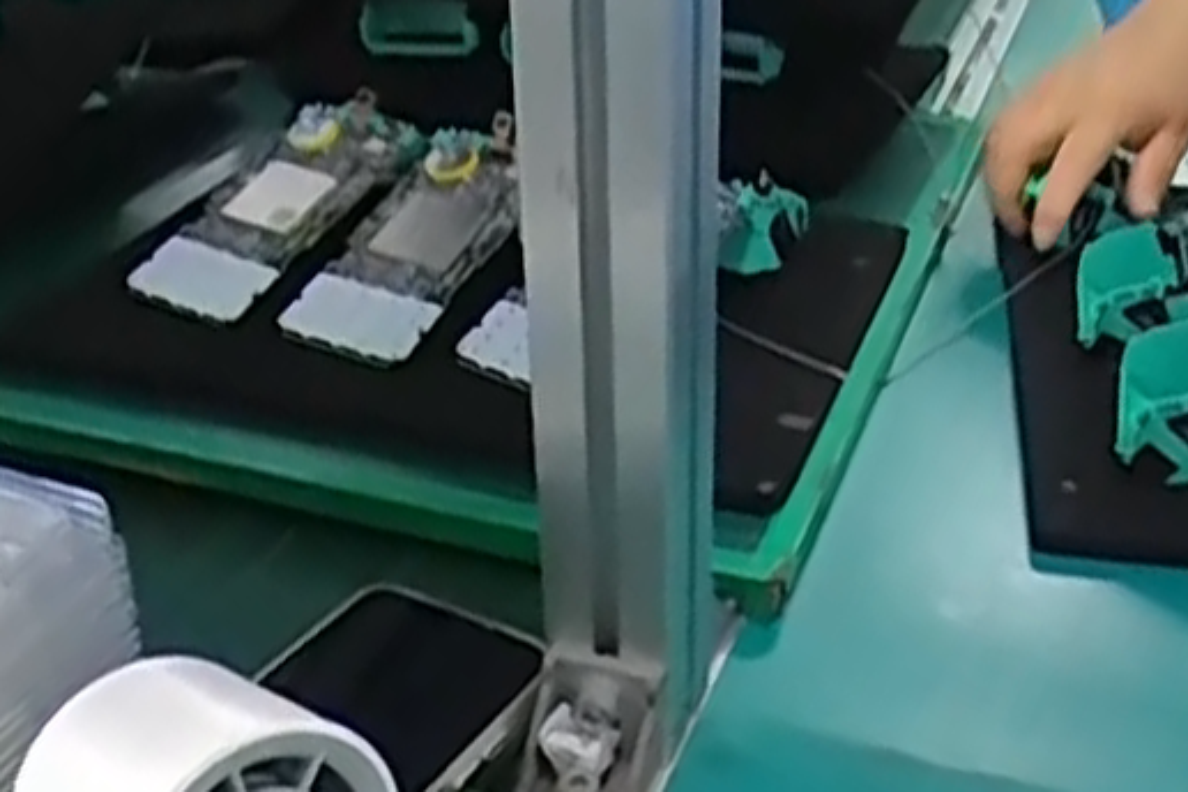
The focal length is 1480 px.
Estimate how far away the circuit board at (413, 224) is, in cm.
63.8
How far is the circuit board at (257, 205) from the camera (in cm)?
66.4
